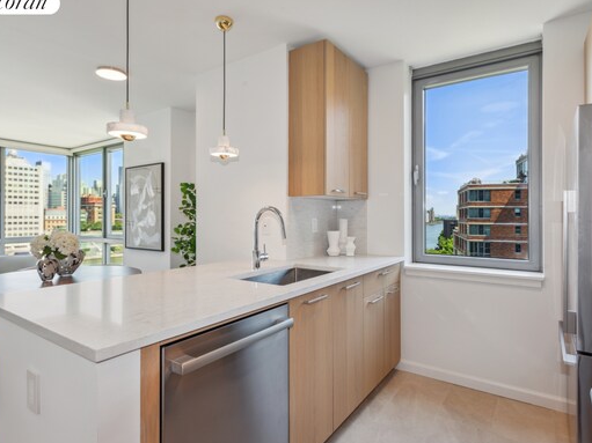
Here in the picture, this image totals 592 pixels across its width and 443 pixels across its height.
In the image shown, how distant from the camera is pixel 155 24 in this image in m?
2.35

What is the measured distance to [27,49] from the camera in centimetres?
271

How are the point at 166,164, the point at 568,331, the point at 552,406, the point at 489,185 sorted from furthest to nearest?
the point at 166,164 > the point at 489,185 > the point at 552,406 > the point at 568,331

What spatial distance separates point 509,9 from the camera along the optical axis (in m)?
2.10

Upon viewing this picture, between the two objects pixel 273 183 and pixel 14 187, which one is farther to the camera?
pixel 14 187

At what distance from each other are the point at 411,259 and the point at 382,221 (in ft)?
1.40

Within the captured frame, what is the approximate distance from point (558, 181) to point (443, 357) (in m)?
1.51

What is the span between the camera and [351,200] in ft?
10.3

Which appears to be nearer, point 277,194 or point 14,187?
point 277,194

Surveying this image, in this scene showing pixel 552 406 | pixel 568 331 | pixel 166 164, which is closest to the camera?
pixel 568 331

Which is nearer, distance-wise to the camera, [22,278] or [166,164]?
[22,278]

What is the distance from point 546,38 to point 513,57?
296 millimetres

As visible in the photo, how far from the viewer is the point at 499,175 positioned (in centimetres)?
264

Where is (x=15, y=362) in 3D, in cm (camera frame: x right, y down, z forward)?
(-95, 48, 122)

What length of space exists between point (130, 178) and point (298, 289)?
3.96 metres

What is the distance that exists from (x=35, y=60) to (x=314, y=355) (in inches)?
127

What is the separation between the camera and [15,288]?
2.47 meters

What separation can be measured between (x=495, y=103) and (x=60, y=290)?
305 centimetres

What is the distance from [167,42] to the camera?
2599mm

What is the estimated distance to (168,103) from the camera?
13.6 feet

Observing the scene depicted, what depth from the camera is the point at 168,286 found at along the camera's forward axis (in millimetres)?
1685

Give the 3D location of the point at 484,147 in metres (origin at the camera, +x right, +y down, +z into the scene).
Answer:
(1.49, -0.58, 2.71)

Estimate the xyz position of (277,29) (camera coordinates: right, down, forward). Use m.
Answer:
(-0.12, -1.31, 2.37)
